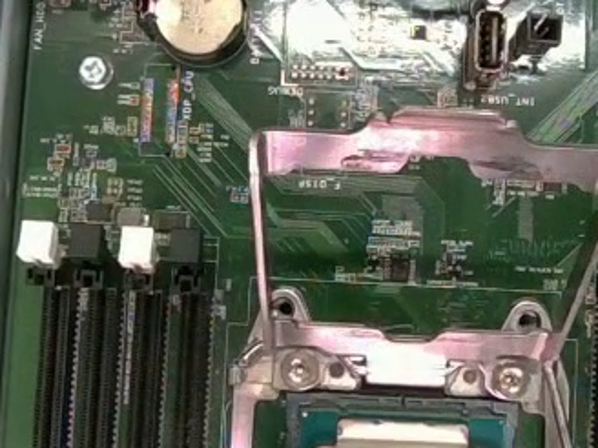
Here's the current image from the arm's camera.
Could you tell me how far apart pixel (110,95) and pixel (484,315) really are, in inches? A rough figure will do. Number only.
4
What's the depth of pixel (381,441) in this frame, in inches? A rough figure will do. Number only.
6
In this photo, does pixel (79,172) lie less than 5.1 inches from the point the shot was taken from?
no
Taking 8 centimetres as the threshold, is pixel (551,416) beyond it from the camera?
yes
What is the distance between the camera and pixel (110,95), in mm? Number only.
171
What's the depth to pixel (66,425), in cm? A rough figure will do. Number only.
16
